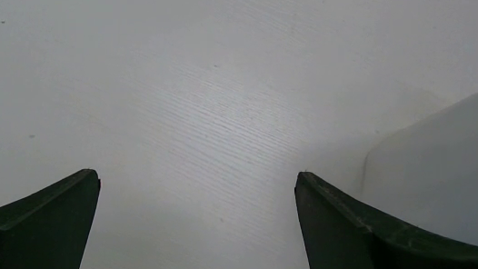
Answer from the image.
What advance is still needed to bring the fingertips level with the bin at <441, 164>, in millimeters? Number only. 84
